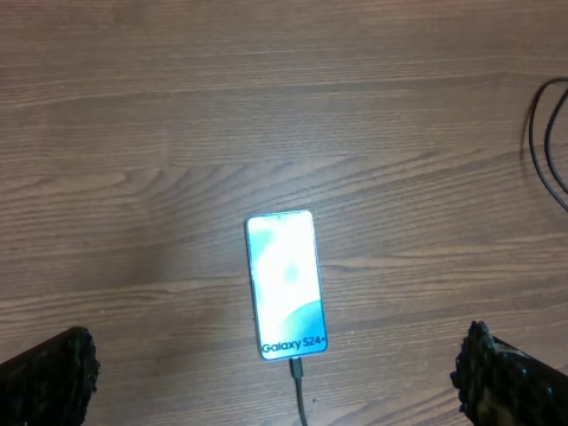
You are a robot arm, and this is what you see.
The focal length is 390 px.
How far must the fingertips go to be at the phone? About 13.1 inches.
